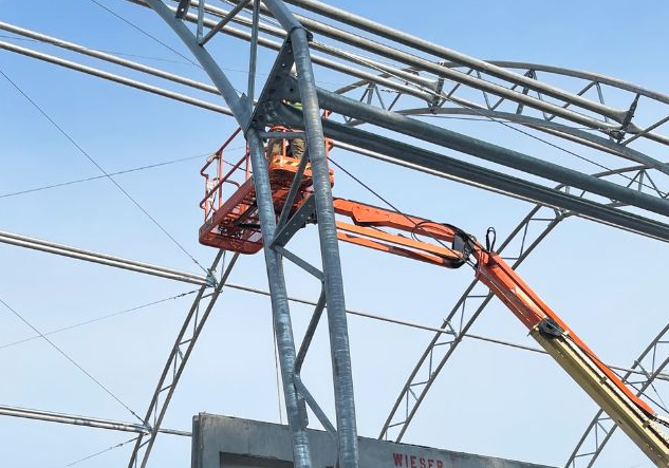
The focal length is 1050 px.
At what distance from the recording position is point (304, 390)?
33.9ft

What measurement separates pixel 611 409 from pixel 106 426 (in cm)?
1347

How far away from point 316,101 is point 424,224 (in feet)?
33.2

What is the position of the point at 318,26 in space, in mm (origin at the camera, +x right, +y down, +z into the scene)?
(-259, -3361, 17025)

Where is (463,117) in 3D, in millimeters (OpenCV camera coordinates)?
(2482, -2243, 20386)

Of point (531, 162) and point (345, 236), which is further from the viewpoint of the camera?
point (345, 236)

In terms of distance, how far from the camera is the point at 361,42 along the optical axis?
57.8 feet

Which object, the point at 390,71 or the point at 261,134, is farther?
the point at 390,71

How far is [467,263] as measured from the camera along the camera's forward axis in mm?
21039

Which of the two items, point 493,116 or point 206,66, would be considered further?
point 493,116

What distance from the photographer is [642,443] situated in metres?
18.8

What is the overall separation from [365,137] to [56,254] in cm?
1400

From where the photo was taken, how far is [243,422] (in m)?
9.24

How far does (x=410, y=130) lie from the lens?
1281 centimetres

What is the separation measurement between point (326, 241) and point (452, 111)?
9.75 m

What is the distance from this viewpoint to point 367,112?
40.4 ft

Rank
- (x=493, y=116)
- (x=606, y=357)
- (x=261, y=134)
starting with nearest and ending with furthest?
(x=261, y=134) < (x=493, y=116) < (x=606, y=357)

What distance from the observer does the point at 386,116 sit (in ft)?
41.4

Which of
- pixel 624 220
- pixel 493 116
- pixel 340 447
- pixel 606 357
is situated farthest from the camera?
pixel 606 357

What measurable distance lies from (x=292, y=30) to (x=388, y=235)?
957 cm

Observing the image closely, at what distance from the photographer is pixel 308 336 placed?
36.4ft

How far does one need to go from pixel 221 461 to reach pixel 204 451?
215mm

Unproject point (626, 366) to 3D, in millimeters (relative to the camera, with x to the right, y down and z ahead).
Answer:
(8199, 3720, 29950)
